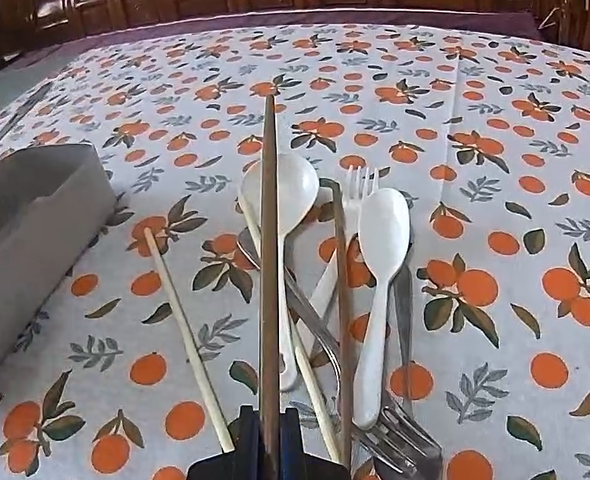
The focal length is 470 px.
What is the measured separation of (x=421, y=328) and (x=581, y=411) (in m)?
0.095

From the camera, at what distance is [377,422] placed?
7.50 inches

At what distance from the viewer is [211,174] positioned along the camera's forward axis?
0.377m

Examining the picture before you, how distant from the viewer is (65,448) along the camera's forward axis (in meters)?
0.201

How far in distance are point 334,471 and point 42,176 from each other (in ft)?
1.282

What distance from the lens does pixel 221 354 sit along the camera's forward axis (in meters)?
0.237

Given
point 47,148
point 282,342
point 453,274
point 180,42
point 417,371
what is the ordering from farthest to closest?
point 180,42 → point 47,148 → point 453,274 → point 282,342 → point 417,371

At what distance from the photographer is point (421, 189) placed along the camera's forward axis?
326 mm

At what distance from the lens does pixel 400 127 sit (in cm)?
39.9

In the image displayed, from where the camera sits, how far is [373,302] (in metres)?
0.246

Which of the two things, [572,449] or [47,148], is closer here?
[572,449]

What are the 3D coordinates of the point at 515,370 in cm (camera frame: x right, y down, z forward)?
(11.0, 6.1, 20.8)

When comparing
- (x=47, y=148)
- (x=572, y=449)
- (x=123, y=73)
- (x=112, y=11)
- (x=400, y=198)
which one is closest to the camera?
(x=572, y=449)

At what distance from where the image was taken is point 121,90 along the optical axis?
59.0 cm

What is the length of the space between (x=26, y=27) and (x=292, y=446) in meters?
2.185

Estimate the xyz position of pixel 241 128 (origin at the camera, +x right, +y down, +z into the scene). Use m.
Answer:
(-0.049, -0.105, 0.431)

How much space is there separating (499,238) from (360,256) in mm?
92

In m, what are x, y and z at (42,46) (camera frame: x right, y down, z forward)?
(-1.041, -0.863, 1.671)

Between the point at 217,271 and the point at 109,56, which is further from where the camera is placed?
the point at 109,56

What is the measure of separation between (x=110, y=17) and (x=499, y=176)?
1.633 m

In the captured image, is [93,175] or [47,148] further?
[47,148]

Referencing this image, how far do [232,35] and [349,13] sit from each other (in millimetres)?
571

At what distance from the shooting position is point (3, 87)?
32.39 inches
